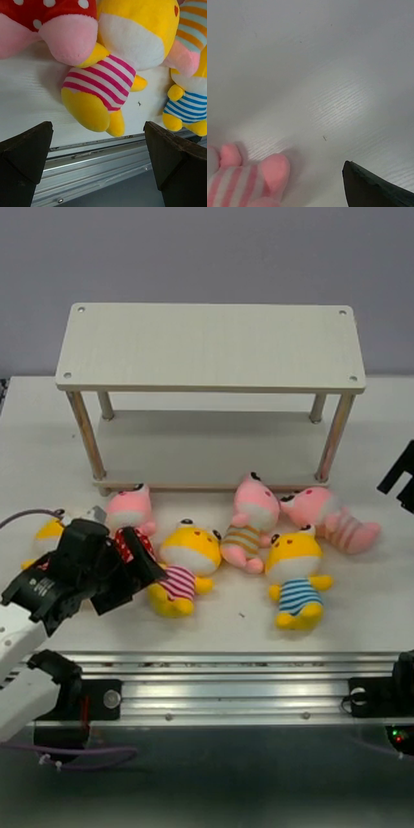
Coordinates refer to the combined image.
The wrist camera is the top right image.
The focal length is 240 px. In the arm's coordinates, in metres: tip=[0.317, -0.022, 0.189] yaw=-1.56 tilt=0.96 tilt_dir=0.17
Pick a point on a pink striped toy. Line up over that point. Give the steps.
Pink striped toy: pixel (237, 196)
Going straight down, the gripper lands at: (307, 160)
Gap right in the image ≈ -0.066 m
Gap up in the image ≈ -0.036 m
Image right, in the arm's axes = (cos(yaw), sin(yaw)) = (cos(-1.56), sin(-1.56)) = (0.011, -1.000)
Image up, in the arm's axes = (-sin(yaw), cos(yaw)) = (1.000, 0.011)
Move = gap right * image right + gap up * image up = -0.066 * (0.011, -1.000) + (-0.036) * (1.000, 0.011) = (-0.037, 0.066) m
Goal = tip + move = (0.317, -0.022) + (-0.037, 0.066) = (0.280, 0.044) m
Distance to move = sqrt((-0.037)^2 + 0.066^2) = 0.076 m
Lined up before the move (within 0.02 m)? 0.076 >= 0.02, so no
